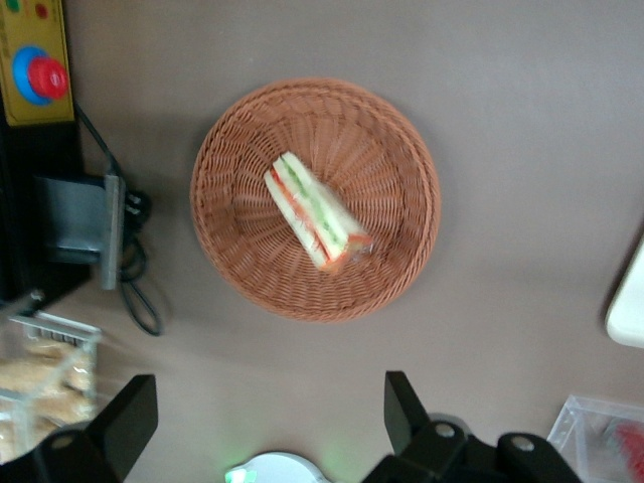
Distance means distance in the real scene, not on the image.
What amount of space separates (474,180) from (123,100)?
44.8 centimetres

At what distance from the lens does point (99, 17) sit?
1.494 ft

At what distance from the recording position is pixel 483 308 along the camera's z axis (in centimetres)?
53.7

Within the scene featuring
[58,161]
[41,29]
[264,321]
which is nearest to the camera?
[41,29]

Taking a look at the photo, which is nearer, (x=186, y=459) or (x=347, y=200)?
(x=347, y=200)

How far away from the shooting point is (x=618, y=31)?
0.403 m

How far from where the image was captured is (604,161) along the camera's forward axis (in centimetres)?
44.9

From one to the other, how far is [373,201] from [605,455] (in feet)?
1.773

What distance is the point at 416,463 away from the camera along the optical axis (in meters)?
0.086

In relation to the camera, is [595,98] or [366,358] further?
[366,358]

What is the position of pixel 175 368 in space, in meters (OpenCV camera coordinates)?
(-0.247, 0.202, 0.643)

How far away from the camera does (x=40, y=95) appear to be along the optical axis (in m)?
0.414

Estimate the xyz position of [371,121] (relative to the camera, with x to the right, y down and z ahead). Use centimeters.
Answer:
(5.2, -13.9, 43.4)

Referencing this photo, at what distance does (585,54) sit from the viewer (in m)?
0.413

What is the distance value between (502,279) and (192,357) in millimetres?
484

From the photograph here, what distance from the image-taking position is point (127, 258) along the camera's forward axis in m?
0.561

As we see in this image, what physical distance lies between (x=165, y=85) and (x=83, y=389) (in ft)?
1.613

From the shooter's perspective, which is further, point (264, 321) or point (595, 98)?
point (264, 321)

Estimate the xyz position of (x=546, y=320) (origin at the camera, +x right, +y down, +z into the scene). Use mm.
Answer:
(304, 101, 532)

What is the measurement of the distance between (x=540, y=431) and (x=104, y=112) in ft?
2.545

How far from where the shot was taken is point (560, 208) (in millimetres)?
475

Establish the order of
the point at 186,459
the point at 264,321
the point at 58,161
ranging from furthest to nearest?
the point at 186,459 > the point at 264,321 > the point at 58,161

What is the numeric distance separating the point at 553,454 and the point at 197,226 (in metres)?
0.445
